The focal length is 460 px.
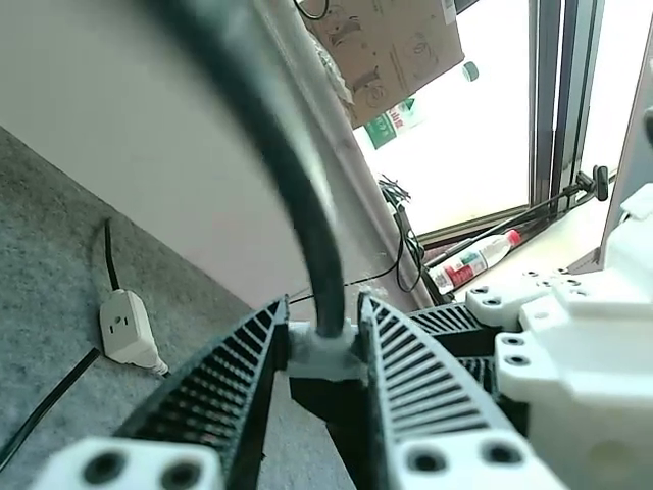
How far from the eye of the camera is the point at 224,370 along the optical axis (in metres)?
0.10

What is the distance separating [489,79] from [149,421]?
149.0 cm

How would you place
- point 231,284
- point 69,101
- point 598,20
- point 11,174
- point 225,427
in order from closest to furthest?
point 225,427 → point 11,174 → point 69,101 → point 231,284 → point 598,20

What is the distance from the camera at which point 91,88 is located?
0.42 m

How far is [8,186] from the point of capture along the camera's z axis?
334 millimetres

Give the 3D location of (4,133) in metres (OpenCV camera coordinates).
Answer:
(-0.265, -0.092, 0.378)

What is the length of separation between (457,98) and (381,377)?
1425mm

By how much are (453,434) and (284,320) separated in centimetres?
5.5

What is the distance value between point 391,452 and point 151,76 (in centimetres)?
45.0

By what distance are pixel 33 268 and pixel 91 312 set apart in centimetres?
4.9

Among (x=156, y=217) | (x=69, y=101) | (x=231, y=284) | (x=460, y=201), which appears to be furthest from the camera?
(x=460, y=201)

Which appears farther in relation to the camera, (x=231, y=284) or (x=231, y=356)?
(x=231, y=284)

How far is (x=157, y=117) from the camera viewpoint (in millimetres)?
470

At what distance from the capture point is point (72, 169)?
45.8cm

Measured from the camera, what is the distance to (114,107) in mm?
441

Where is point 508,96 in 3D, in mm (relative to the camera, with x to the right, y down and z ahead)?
(564, -464, 1441)

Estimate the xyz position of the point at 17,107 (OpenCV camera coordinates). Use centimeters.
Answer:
(-26.6, -11.8, 39.5)

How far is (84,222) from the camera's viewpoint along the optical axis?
0.40 metres

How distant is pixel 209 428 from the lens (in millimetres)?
84

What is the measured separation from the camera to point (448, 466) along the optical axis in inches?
2.82

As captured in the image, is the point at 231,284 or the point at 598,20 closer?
the point at 231,284

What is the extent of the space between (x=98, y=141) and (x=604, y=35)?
4.480 ft

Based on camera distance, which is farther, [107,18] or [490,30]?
[490,30]
